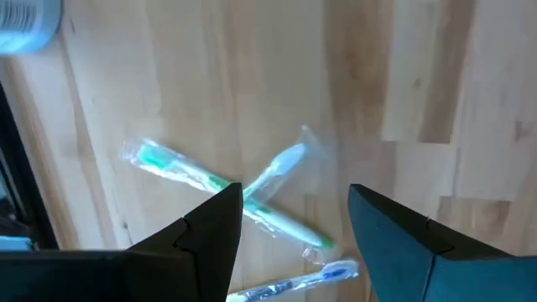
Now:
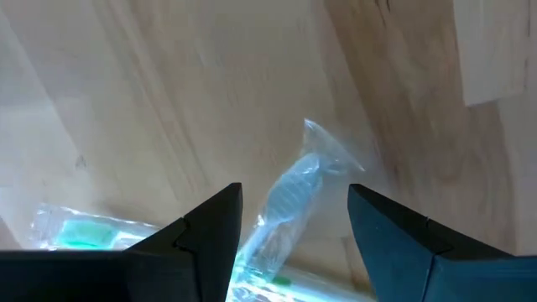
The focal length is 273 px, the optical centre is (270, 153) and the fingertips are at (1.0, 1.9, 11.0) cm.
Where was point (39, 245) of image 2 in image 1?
[126, 156]
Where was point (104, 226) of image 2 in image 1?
[167, 154]
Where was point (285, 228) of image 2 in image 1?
[277, 179]
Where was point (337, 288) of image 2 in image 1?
[294, 223]
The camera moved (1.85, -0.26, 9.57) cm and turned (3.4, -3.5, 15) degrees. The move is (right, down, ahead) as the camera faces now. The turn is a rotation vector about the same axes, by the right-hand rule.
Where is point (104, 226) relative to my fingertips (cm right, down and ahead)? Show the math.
Same point in image 1: (167, 154)
Lens distortion: small
With the camera's turn undone = (167, 154) rotated by (-3.4, 3.5, -15) degrees = (191, 194)
Shift in x = 191 - 104 = 87 px
Pixels from centre = 191 - 270 = -79 px
Depth = (focal length · move right - pixels from centre · move ahead) / shift = (273 · 1.85 - (-79) · 9.57) / 87 = (505.05 - (-756.03)) / 87 = 1261.08 / 87 = 14.5 cm
Right of the camera = (x - centre x) · depth / focal length = (104 - 270) · 14.5 / 273 = -8.8 cm
Down from the camera = (y - centre y) · depth / focal length = (226 - 153) · 14.5 / 273 = 3.9 cm
Offset = (right, down, depth) - fingertips = (-8.8, 3.9, 14.5) - (1.0, 1.9, 11.0) = (-9.8, 2.0, 3.5) cm
Would closing now pinch that exact spot? no
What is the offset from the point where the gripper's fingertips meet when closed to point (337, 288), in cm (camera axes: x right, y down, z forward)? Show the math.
Same point in image 1: (294, 223)
Lens distortion: small
With the camera's turn undone = (294, 223) rotated by (-3.4, 3.5, -15) degrees = (331, 230)
Shift in y = 230 - 288 = -58 px
Pixels from centre = 230 - 153 = 77 px
Depth = (focal length · move down - pixels from centre · move ahead) / shift = (273 · (-0.26) - 77 · 9.57) / (-58) = (-70.98 - 736.89) / (-58) = -807.87 / (-58) = 13.9 cm
Right of the camera ≈ 3.5 cm
Down from the camera ≈ 7.0 cm
Offset = (right, down, depth) - fingertips = (3.5, 7.0, 13.9) - (1.0, 1.9, 11.0) = (2.5, 5.1, 2.9) cm
Would closing now pinch that exact spot? no
